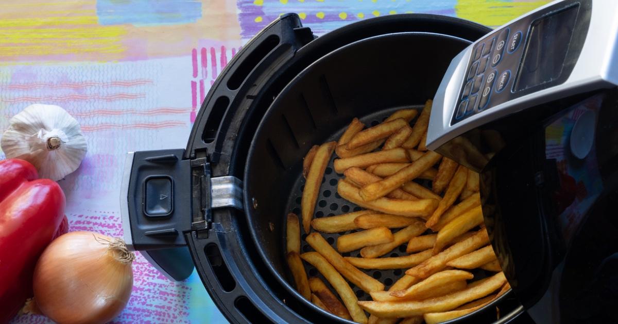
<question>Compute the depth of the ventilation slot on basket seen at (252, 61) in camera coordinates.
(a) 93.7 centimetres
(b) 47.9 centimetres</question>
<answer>(b)</answer>
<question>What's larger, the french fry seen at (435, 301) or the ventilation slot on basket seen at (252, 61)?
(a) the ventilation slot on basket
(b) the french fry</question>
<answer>(b)</answer>
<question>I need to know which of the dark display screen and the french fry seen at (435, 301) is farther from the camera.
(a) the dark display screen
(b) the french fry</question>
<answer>(b)</answer>
